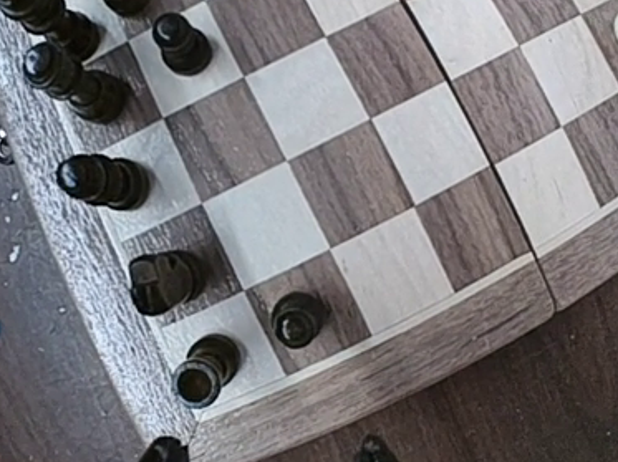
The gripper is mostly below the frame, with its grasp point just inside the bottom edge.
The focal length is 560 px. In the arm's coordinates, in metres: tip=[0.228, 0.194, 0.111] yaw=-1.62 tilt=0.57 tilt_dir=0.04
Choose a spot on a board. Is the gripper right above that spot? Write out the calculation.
Board: pixel (383, 98)
Where the gripper would land: (282, 372)
Offset right in the image ≈ 0.034 m
Offset up in the image ≈ 0.085 m
Image right, in the arm's axes = (cos(yaw), sin(yaw)) = (cos(-1.62), sin(-1.62)) = (-0.049, -0.999)
Image up, in the arm's axes = (-sin(yaw), cos(yaw)) = (0.999, -0.049)
Move = offset right × image right + offset up × image up = 0.034 × (-0.049, -0.999) + 0.085 × (0.999, -0.049) = (0.083, -0.038) m
Target = tip + move = (0.228, 0.194) + (0.083, -0.038) = (0.311, 0.156) m
Length of the move = √(0.083² + (-0.038)²) = 0.091 m
Lined up (within 0.02 m)? 0.091 ≥ 0.02, so no
